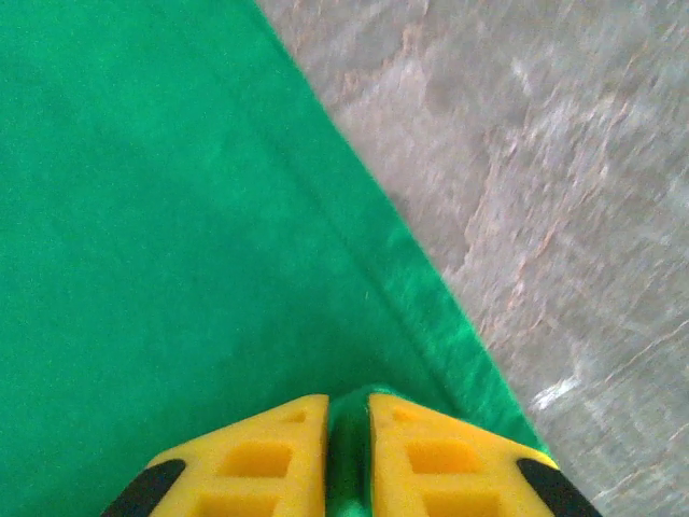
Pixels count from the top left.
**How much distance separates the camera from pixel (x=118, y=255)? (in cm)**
14.2

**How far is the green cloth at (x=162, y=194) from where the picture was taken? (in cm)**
14.0

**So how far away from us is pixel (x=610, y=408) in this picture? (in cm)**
14.1

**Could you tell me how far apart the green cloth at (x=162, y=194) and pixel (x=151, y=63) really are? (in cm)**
4.3

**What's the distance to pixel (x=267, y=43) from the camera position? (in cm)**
13.6

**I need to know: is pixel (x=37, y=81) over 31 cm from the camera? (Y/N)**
N

